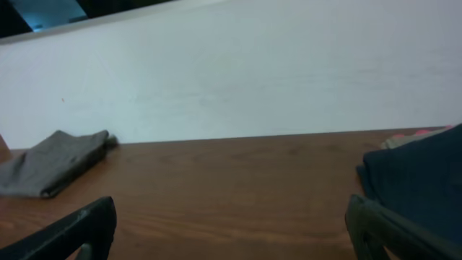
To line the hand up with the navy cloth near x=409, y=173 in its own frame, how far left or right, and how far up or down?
28.5 centimeters right; 14.6 centimeters down
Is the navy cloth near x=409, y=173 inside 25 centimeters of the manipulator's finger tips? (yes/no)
no
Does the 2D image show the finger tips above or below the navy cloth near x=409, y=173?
below
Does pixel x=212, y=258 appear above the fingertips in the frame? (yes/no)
no
